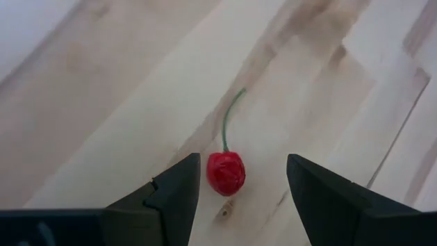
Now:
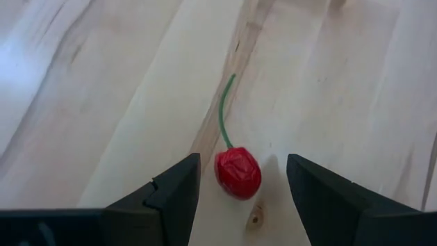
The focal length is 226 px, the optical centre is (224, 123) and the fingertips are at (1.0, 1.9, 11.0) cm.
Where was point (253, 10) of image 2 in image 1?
[273, 36]
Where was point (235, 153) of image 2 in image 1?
[229, 158]
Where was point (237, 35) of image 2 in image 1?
[254, 54]
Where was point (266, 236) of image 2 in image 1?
[234, 228]
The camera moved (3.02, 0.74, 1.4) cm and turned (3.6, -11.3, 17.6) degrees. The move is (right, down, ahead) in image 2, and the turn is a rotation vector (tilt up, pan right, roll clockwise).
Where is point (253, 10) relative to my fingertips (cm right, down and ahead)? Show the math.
In image 1: (273, 36)
Lens distortion: small
Corrected for the turn = (273, 36) rotated by (-3.6, 11.3, -17.6) degrees = (292, 30)
Shift in x = 292 − 253 = 39 px
Pixels from centre = 292 − 224 = 68 px
Depth = (focal length × move right − pixels from centre × move ahead) / shift = (226 × 3.02 − 68 × 1.4) / 39 = (682.52 − 95.2) / 39 = 587.32 / 39 = 15.1 cm
Right of the camera ≈ 2.0 cm
Down from the camera ≈ -7.7 cm
Offset = (right, down, depth) − fingertips = (2.0, -7.7, 15.1) − (1.0, 1.9, 11.0) = (1.0, -9.6, 4.1) cm
Between the fingers? no
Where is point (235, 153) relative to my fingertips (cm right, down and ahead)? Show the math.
In image 1: (229, 158)
Lens distortion: small
Corrected for the turn = (229, 158) rotated by (-3.6, 11.3, -17.6) degrees = (287, 163)
Shift in x = 287 − 235 = 52 px
Pixels from centre = 287 − 224 = 63 px
Depth = (focal length × move right − pixels from centre × move ahead) / shift = (226 × 3.02 − 63 × 1.4) / 52 = (682.52 − 88.2) / 52 = 594.32 / 52 = 11.4 cm
Right of the camera = (x − centre x) × depth / focal length = (235 − 224) × 11.4 / 226 = 0.6 cm
Down from the camera = (y − centre y) × depth / focal length = (153 − 123) × 11.4 / 226 = 1.5 cm
Offset = (right, down, depth) − fingertips = (0.6, 1.5, 11.4) − (1.0, 1.9, 11.0) = (-0.4, -0.4, 0.4) cm
Between the fingers? maybe
